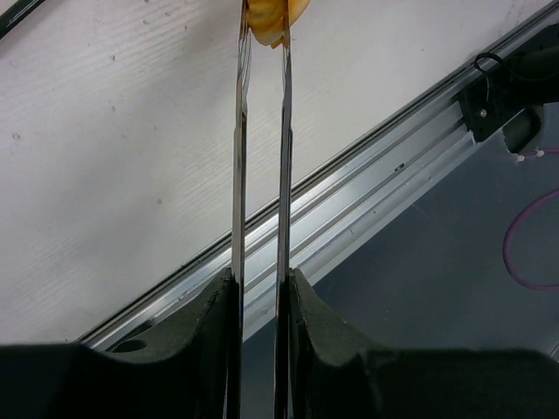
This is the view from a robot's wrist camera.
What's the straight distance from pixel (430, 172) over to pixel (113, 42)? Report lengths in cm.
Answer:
About 34.4 centimeters
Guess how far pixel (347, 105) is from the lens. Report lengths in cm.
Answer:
About 34.1 centimeters
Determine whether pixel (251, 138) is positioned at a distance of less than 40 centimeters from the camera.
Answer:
Yes
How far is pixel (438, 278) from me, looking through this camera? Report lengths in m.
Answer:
About 0.439 meters
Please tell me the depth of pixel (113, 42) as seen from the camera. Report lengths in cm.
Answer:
About 24.6 centimeters
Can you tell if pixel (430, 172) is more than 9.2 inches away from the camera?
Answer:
Yes
